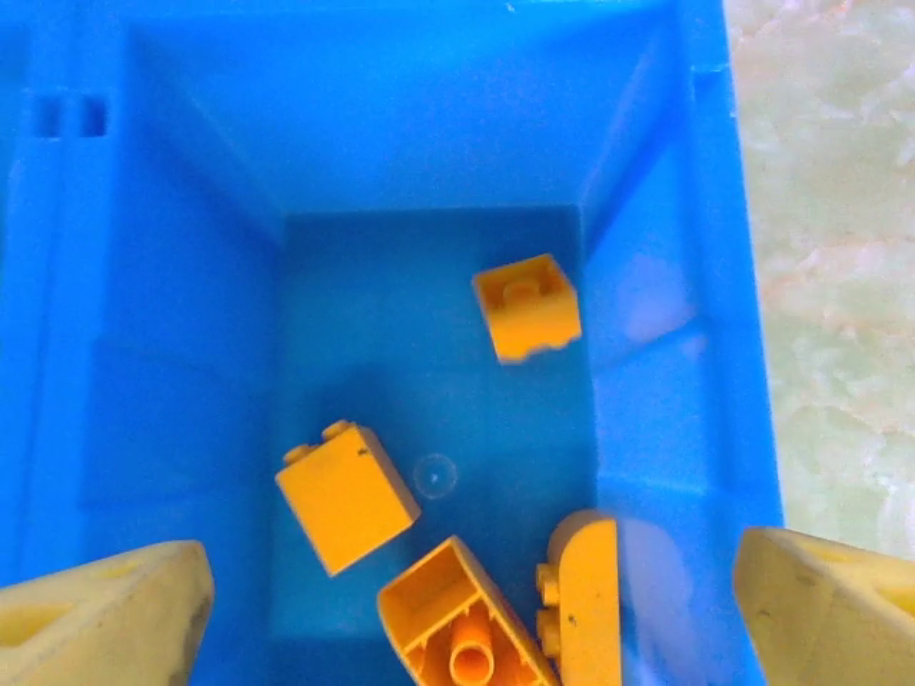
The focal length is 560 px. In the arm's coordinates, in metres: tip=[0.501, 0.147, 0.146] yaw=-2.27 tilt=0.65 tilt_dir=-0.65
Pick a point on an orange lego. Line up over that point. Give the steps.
Orange lego: at (350, 500)
Spot straight below the gripper: (483, 509)
Offset right in the image ≈ -0.043 m
Offset up in the image ≈ 0.006 m
Image right, in the arm's axes = (cos(yaw), sin(yaw)) = (cos(-2.27), sin(-2.27)) = (-0.644, -0.765)
Image up, in the arm's axes = (-sin(yaw), cos(yaw)) = (0.765, -0.644)
Move = offset right × image right + offset up × image up = -0.043 × (-0.644, -0.765) + 0.006 × (0.765, -0.644) = (0.032, 0.029) m
Goal = tip + move = (0.501, 0.147) + (0.032, 0.029) = (0.533, 0.176) m
Distance to move = √(0.032² + 0.029²) = 0.043 m
Lined up to begin with (within 0.02 m)? 0.043 ≥ 0.02, so no
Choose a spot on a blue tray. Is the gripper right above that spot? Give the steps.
Blue tray: at (262, 193)
Spot straight below the gripper: (483, 509)
Offset right in the image ≈ -0.078 m
Offset up in the image ≈ 0.116 m
Image right, in the arm's axes = (cos(yaw), sin(yaw)) = (cos(-2.27), sin(-2.27)) = (-0.644, -0.765)
Image up, in the arm's axes = (-sin(yaw), cos(yaw)) = (0.765, -0.644)
Move = offset right × image right + offset up × image up = -0.078 × (-0.644, -0.765) + 0.116 × (0.765, -0.644) = (0.139, -0.015) m
Goal = tip + move = (0.501, 0.147) + (0.139, -0.015) = (0.640, 0.132) m
Distance to move = √(0.139² + (-0.015)²) = 0.140 m
Lined up (within 0.02 m)? 0.140 ≥ 0.02, so no
